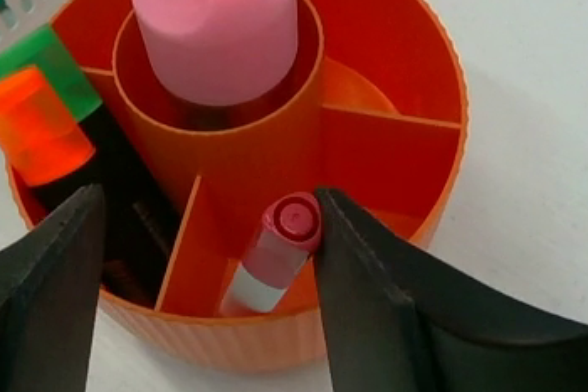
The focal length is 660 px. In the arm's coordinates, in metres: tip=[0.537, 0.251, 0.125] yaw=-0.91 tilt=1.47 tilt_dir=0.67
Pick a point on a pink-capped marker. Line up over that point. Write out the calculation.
Pink-capped marker: at (274, 246)
Spot straight below the gripper: (255, 361)
Offset right in the image: about 0.015 m
Offset up in the image: about -0.014 m, after correcting for the viewing angle (in raw pixels, the point is above the landing spot)
Image right, in the arm's axes = (cos(yaw), sin(yaw)) = (cos(-0.91), sin(-0.91)) = (0.614, -0.790)
Image up, in the arm's axes = (-sin(yaw), cos(yaw)) = (0.790, 0.614)
Move = offset right * image right + offset up * image up = 0.015 * (0.614, -0.790) + (-0.014) * (0.790, 0.614) = (-0.002, -0.020) m
New position = tip + move = (0.537, 0.251) + (-0.002, -0.020) = (0.535, 0.231) m
Length of the move = sqrt((-0.002)^2 + (-0.020)^2) = 0.02010 m
Lined up before the move (within 0.02 m)? 0.02010 >= 0.02, so no
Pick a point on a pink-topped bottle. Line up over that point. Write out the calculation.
Pink-topped bottle: at (220, 24)
Spot straight below the gripper: (255, 361)
Offset right in the image: about 0.006 m, after correcting for the viewing angle (in raw pixels, the point is left of the landing spot)
Offset up in the image: about 0.037 m
Image right, in the arm's axes = (cos(yaw), sin(yaw)) = (cos(-0.91), sin(-0.91)) = (0.614, -0.790)
Image up, in the arm's axes = (-sin(yaw), cos(yaw)) = (0.790, 0.614)
Move = offset right * image right + offset up * image up = 0.006 * (0.614, -0.790) + 0.037 * (0.790, 0.614) = (0.033, 0.018) m
New position = tip + move = (0.537, 0.251) + (0.033, 0.018) = (0.570, 0.269) m
Length of the move = sqrt(0.033^2 + 0.018^2) = 0.038 m
Lined up before the move (within 0.02 m)? 0.038 >= 0.02, so no
